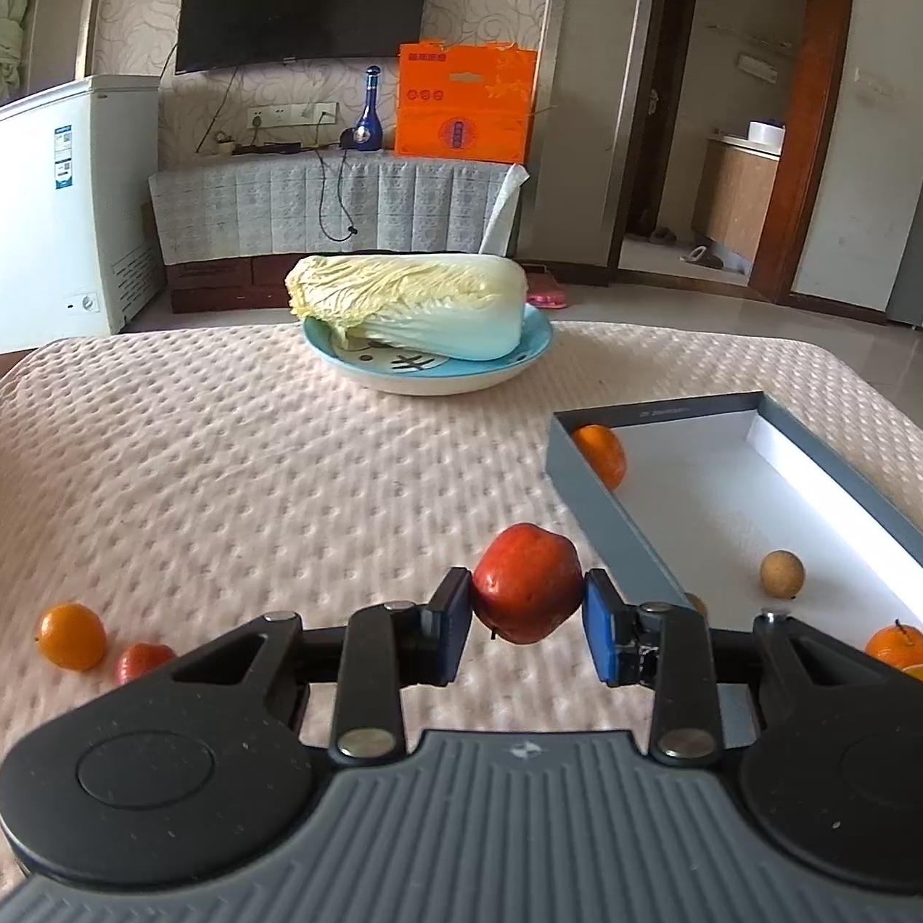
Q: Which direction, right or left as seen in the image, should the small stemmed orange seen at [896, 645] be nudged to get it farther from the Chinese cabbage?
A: right
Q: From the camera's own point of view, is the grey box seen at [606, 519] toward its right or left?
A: right
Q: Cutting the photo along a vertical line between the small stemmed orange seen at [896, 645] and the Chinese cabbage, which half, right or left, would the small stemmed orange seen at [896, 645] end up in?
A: right
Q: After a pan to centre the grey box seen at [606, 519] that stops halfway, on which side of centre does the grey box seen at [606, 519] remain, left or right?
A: right
